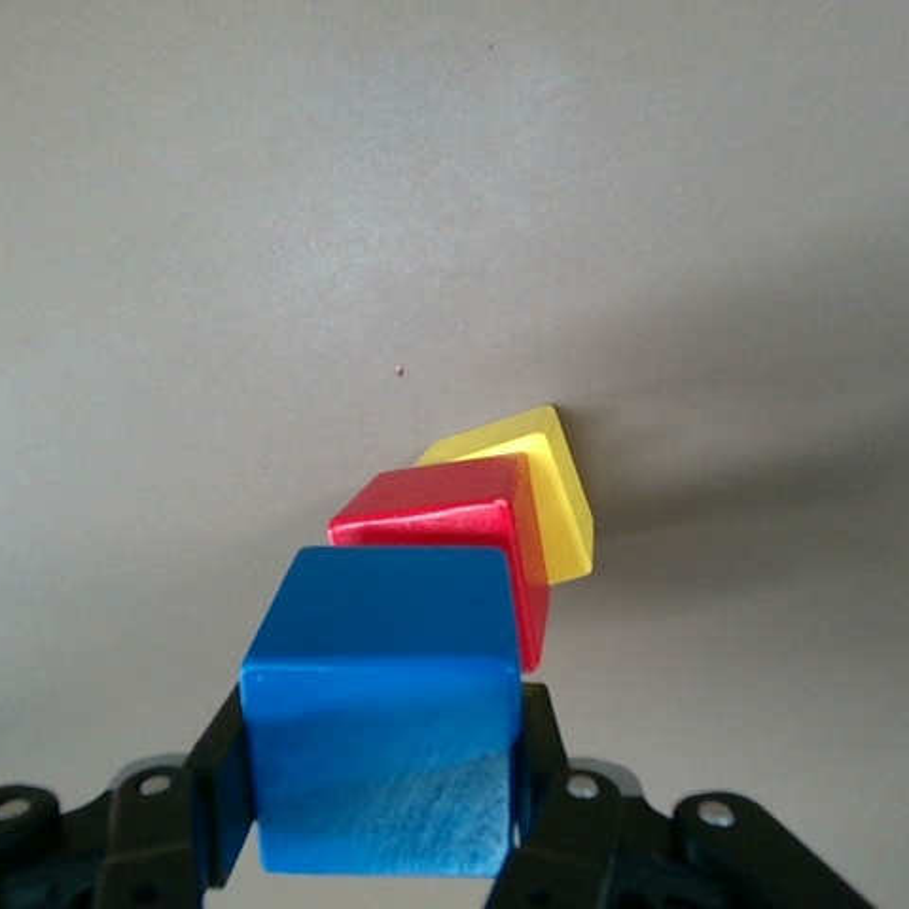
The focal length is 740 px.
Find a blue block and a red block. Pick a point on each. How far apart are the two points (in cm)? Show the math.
Blue block: at (383, 690), depth ≈ 13.3 cm
Red block: at (463, 502), depth ≈ 18.6 cm
Offset in the image plane ≈ 3.5 cm
Depth offset = 18.6 − 13.3 = 5.3 cm
Straight-line distance = √(offset in the image plane² + depth offset²) = √(3.5² + 5.3²) = 6.4 cm
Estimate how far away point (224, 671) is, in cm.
32.8
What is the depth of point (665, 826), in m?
0.110
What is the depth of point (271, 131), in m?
0.264
